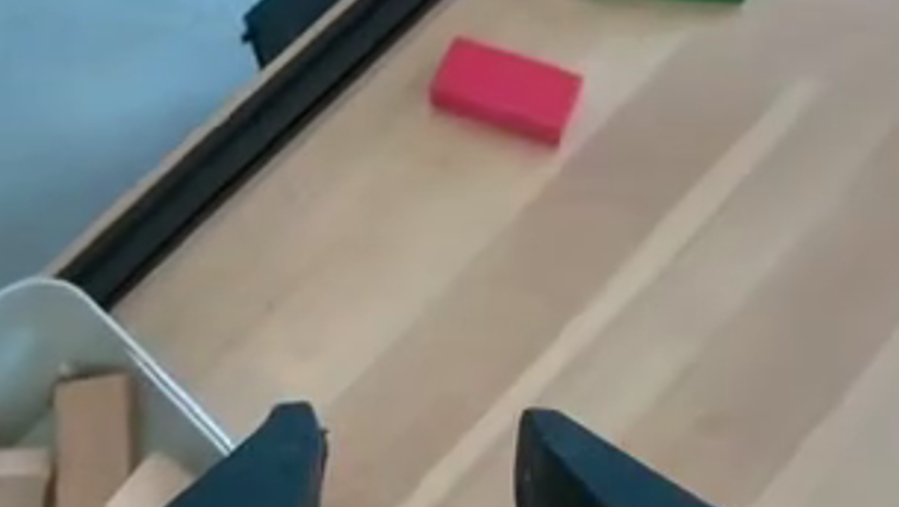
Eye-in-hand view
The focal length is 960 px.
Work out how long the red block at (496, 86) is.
6.0 cm.

